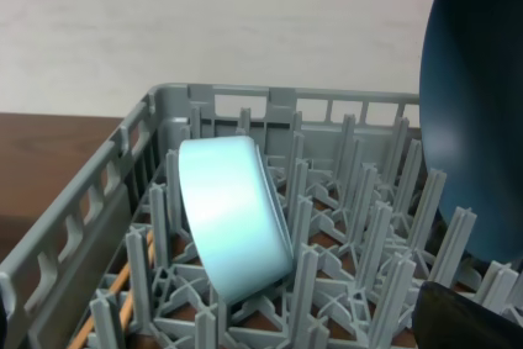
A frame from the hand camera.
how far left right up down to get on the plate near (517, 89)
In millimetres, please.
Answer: right by 213; up by 9
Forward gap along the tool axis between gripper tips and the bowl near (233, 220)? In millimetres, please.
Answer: 127
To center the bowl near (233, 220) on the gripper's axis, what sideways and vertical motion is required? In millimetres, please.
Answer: right by 12; down by 49
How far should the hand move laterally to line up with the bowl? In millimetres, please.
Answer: right by 12
